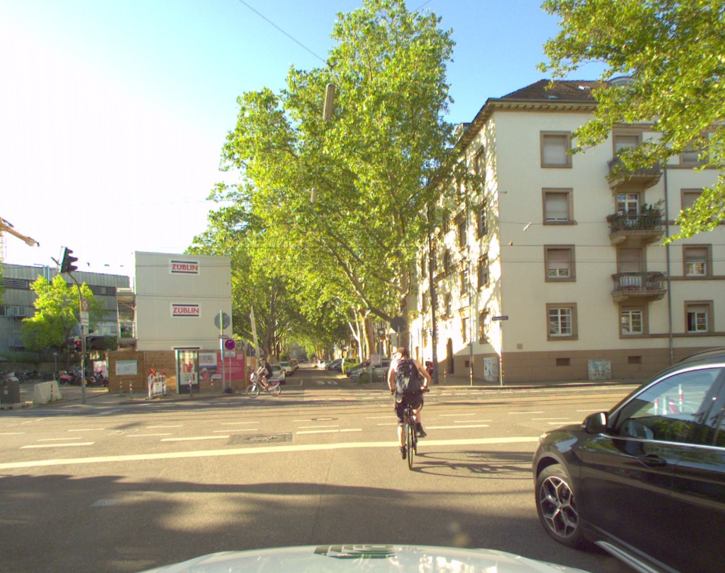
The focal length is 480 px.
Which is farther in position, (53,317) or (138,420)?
(53,317)

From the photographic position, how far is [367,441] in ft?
29.8

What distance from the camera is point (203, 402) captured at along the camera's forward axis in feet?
69.0

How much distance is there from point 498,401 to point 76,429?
13.3 m

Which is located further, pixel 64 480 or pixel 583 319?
pixel 583 319

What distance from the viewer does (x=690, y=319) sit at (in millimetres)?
31159

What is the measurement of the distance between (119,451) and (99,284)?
237 feet

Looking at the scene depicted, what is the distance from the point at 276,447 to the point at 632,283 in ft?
84.8

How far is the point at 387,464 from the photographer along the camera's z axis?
22.5 ft

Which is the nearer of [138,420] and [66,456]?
[66,456]

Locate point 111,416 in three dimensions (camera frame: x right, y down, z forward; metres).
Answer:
(-8.47, 4.29, 15.45)

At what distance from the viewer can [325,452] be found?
25.7 feet

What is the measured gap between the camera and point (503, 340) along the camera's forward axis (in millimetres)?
26422

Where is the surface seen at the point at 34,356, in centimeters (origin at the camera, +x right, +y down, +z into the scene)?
(-4166, 870, 5893)

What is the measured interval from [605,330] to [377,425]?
67.7 feet

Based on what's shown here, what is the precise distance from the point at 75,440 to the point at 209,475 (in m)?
5.86

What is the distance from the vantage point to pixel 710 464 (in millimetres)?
2330

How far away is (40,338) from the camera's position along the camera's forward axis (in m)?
46.4

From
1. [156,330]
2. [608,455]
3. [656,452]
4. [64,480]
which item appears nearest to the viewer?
[656,452]

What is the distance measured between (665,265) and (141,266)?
31.2 meters

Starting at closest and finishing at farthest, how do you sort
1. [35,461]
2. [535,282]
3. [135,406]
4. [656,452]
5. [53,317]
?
[656,452], [35,461], [135,406], [535,282], [53,317]

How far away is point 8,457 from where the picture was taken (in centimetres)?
871

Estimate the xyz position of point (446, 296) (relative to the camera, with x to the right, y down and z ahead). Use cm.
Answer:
(625, 87, 3677)
